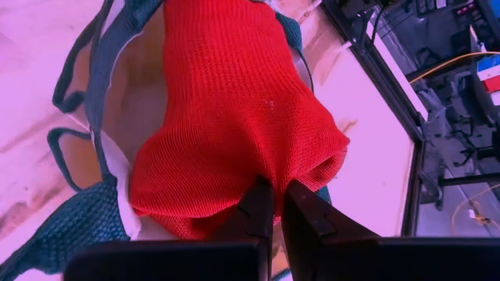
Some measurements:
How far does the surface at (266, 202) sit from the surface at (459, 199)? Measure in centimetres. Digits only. 399.5
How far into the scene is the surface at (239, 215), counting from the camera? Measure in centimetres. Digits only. 6.9
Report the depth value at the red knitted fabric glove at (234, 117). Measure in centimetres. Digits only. 10.7
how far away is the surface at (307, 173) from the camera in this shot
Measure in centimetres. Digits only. 11.0
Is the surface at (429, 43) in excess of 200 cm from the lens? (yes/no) yes
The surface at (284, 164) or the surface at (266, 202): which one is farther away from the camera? surface at (284, 164)
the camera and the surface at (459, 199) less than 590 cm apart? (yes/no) yes
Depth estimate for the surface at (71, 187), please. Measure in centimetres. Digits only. 20.2
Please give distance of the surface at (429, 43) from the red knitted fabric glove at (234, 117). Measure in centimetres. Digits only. 423.9
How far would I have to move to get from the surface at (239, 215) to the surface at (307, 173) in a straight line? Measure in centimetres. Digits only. 5.0
